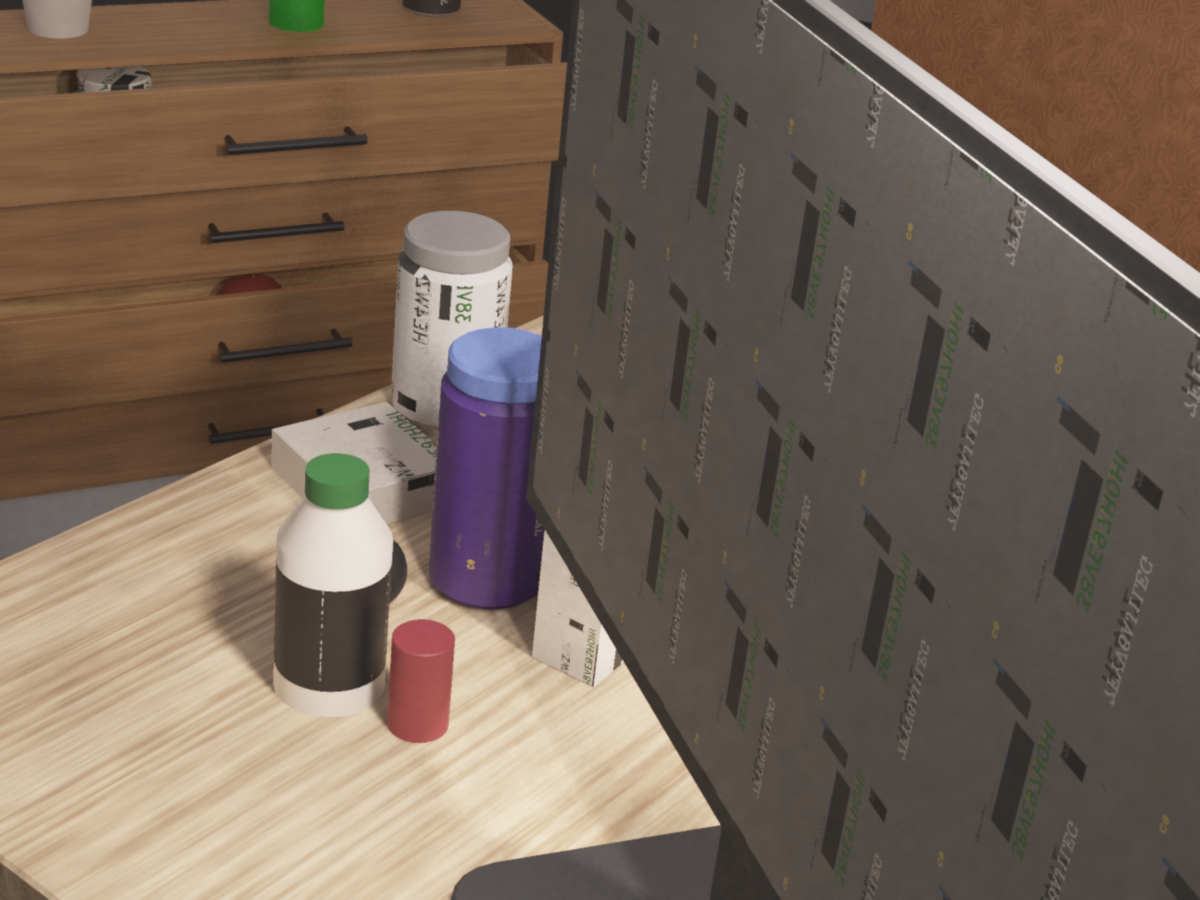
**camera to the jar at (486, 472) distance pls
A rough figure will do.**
Maybe 102 cm.

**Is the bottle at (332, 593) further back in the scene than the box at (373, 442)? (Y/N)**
N

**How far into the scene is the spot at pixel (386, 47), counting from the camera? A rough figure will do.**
The spot at pixel (386, 47) sits about 215 cm away.

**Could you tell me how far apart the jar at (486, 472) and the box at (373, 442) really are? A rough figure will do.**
It's about 16 cm.

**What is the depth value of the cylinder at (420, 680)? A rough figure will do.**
Maybe 94 cm.

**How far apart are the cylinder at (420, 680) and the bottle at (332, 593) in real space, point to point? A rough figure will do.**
Around 6 cm, point to point.

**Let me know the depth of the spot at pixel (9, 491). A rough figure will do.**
Estimated at 220 cm.

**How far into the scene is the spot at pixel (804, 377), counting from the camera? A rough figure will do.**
Roughly 67 cm from the viewpoint.

